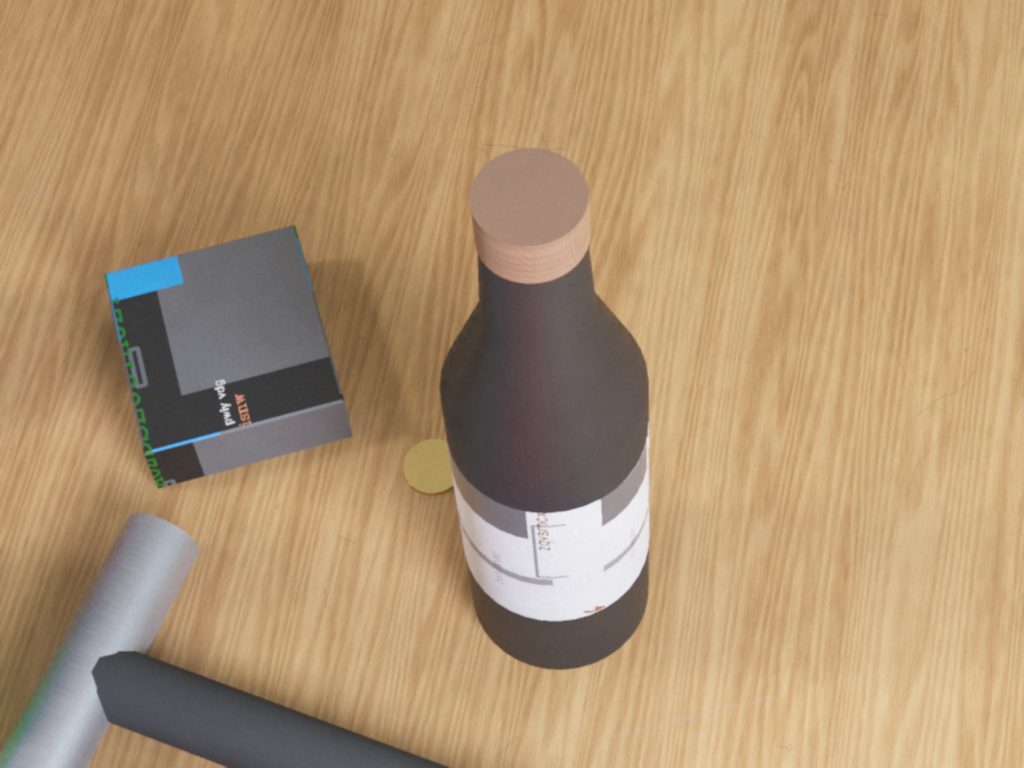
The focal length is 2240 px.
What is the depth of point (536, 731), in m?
0.735
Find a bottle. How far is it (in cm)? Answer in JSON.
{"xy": [547, 426], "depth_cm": 61.4}
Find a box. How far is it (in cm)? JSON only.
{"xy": [226, 357], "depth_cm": 78.3}
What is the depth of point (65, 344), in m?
0.820
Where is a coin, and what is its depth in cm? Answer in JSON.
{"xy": [428, 467], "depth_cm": 78.4}
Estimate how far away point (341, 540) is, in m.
0.774
